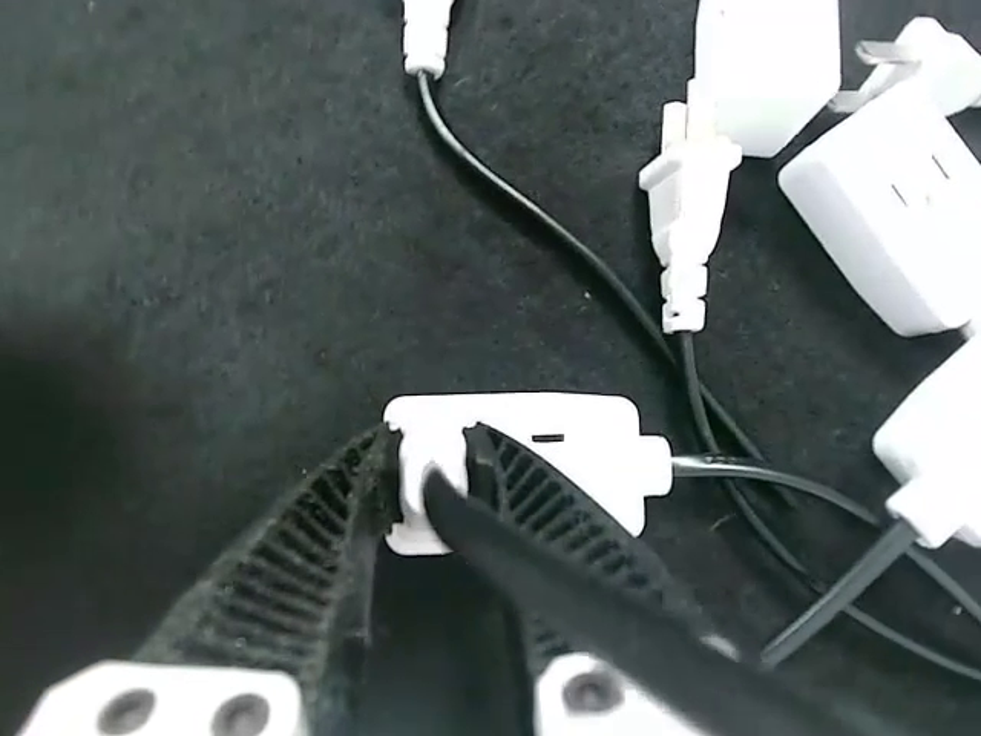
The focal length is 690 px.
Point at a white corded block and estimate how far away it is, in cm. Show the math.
Location: (768, 54)
Edge pixels: (699, 78), (840, 78)
Apparent size = 840 - 699 = 141 px
Physical size: about 2.9 cm
Depth = focal length * physical size / apparent size = 690 * 2.9 / 141 = 14.2 cm
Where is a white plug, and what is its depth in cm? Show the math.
Location: (925, 443)
Edge pixels: (927, 379), (927, 545)
Apparent size = 545 - 379 = 166 px
Physical size: about 3.3 cm
Depth = focal length * physical size / apparent size = 690 * 3.3 / 166 = 13.7 cm
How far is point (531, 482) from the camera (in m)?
0.112
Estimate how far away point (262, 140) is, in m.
0.158
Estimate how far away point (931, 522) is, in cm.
13.2
